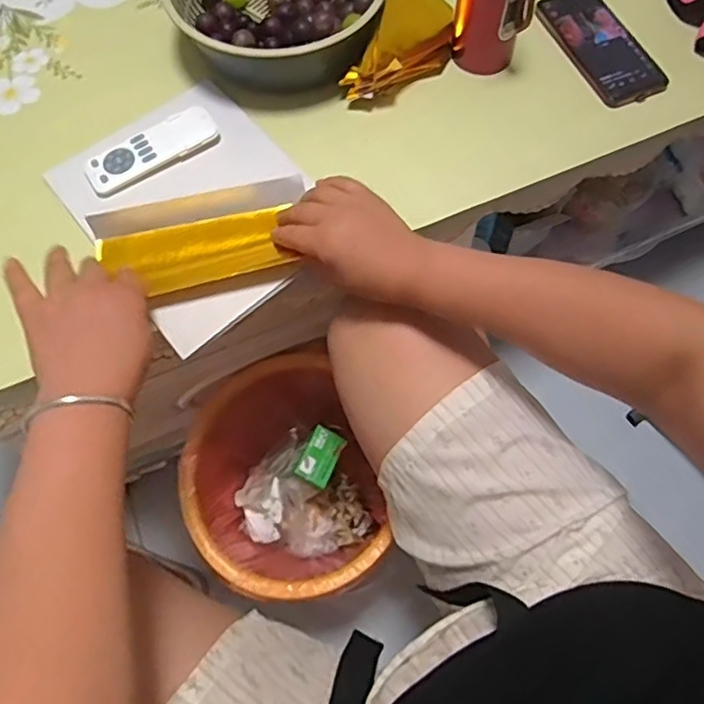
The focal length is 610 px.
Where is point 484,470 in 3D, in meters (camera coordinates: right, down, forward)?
(0.106, 0.088, 0.501)

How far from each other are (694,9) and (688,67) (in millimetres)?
82

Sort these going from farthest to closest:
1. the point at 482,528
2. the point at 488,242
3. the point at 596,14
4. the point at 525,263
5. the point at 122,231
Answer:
the point at 488,242 → the point at 596,14 → the point at 122,231 → the point at 482,528 → the point at 525,263

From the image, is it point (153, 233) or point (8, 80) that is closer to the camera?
point (153, 233)

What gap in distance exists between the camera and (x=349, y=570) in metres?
0.684

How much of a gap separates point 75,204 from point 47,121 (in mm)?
132

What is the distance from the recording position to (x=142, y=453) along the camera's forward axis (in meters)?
0.893

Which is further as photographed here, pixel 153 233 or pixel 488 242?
pixel 488 242

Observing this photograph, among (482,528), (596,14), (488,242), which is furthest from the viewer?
(488,242)

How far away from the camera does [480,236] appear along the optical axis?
2.738 feet

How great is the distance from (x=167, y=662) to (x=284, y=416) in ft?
1.204

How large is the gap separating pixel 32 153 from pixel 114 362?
12.27 inches

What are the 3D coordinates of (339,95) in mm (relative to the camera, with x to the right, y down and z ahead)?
(-13, -268, 606)

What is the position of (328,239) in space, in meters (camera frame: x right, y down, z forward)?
(-0.018, -0.090, 0.476)

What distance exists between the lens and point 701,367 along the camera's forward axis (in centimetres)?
35.7

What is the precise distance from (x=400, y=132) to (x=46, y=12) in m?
0.439

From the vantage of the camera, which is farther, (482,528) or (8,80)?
(8,80)

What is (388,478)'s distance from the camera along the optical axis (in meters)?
0.552

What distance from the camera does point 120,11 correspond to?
0.671 meters

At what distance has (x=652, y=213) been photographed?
0.956 m

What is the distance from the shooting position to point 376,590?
113.7cm

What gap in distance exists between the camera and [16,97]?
2.077 ft

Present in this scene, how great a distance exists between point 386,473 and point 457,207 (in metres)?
0.275
